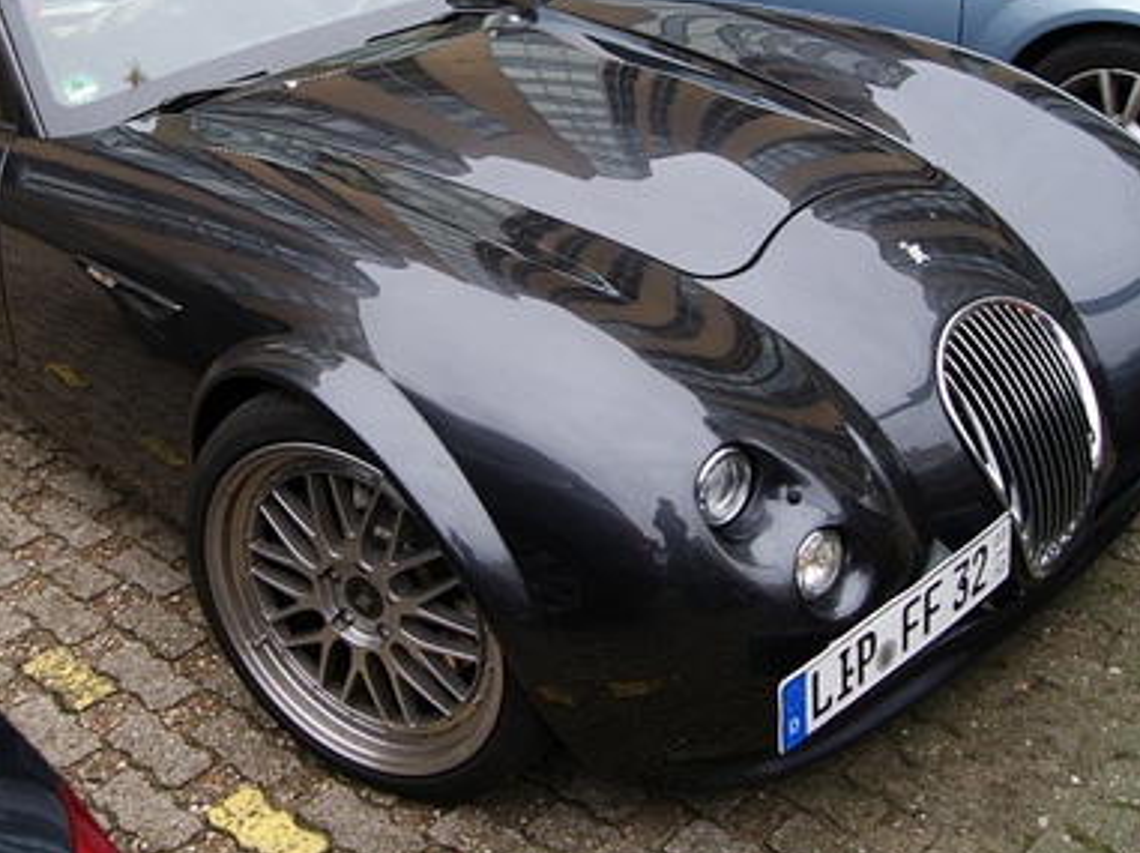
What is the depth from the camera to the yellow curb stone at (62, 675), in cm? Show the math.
Edges: (37, 652), (99, 703)
Actual size across the view ≈ 16.5 cm
Size in the image = √((99 − 37)² + (703 − 652)²) = 80 px
Focal length ≈ 1520 px
Distance from the camera = focal length × actual size ÷ size in the image = 1520 × 16.5 ÷ 80 = 313.5 cm
